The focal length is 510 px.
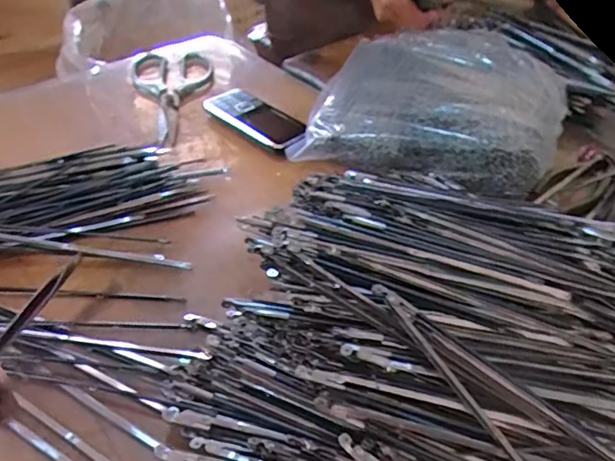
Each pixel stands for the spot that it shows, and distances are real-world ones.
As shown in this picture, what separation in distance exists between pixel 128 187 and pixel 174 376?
0.195 metres

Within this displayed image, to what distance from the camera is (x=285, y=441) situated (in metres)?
0.280

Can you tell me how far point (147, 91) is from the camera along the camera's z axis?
24.43 inches

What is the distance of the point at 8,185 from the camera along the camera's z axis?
1.408 ft

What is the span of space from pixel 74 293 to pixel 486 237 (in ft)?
0.951

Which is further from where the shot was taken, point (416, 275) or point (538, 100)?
point (538, 100)

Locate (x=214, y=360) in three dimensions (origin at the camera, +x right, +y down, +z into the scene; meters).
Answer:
(-0.057, 0.079, 0.315)

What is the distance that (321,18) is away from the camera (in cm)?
84.0

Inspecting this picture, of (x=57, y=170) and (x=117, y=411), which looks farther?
(x=57, y=170)

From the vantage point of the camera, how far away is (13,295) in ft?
1.234

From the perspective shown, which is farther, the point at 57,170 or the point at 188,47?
the point at 188,47

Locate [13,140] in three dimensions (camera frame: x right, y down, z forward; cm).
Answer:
(-34.8, -10.7, 60.9)

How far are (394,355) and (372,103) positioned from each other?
279 millimetres

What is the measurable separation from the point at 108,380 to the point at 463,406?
0.691ft

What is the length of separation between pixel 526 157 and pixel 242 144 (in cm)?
27.2

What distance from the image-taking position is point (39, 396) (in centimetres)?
30.9

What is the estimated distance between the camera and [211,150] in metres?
0.518

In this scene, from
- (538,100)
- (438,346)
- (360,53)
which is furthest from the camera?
(360,53)

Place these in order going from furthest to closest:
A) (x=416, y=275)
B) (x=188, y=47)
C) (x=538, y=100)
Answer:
(x=188, y=47) > (x=538, y=100) > (x=416, y=275)

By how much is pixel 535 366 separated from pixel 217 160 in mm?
336

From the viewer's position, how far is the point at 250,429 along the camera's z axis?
0.942 feet

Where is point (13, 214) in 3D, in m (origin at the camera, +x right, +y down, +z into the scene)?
(-0.233, -0.012, 0.407)

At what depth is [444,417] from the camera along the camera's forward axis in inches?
10.98
